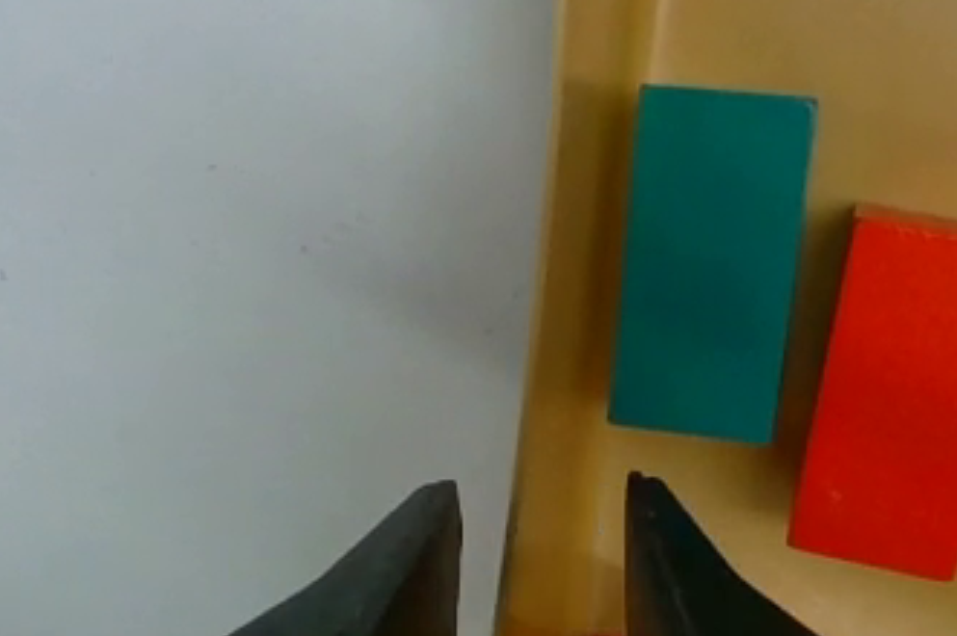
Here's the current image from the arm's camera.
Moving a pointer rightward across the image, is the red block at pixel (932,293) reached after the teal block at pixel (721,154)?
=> yes
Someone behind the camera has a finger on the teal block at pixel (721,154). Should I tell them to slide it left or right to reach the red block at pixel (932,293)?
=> right
